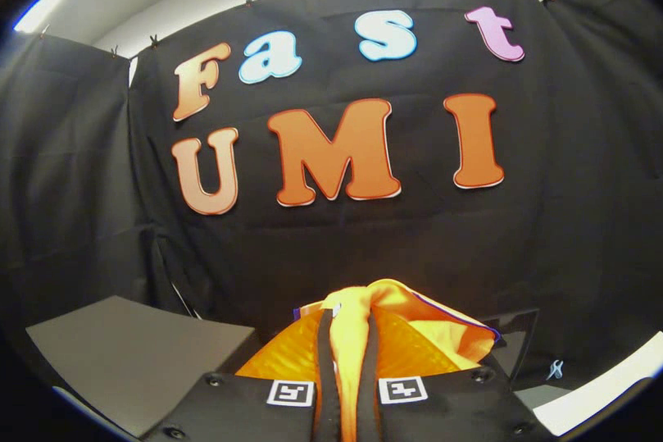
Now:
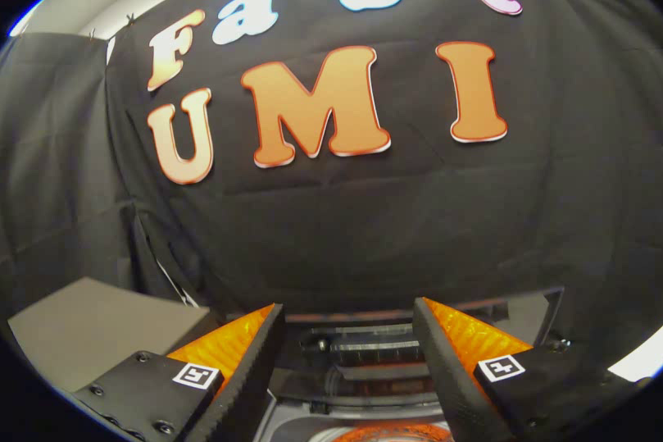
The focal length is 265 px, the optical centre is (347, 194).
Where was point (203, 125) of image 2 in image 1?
[229, 163]
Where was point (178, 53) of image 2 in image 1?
[204, 87]
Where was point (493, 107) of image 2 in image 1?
[493, 155]
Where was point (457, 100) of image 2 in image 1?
[461, 150]
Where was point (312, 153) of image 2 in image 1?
[331, 197]
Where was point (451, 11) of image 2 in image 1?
[460, 61]
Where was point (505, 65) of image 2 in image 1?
[505, 114]
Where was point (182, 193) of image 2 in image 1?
[203, 223]
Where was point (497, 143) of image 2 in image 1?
[494, 189]
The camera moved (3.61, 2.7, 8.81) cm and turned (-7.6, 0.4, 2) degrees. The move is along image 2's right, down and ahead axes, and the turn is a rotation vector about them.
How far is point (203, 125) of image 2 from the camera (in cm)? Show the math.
Match in image 1: (229, 163)
Lens distortion: too large to triangulate
Depth ≈ 69.4 cm
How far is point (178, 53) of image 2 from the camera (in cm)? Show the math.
Match in image 1: (204, 87)
Lens distortion: too large to triangulate
Depth ≈ 64.8 cm
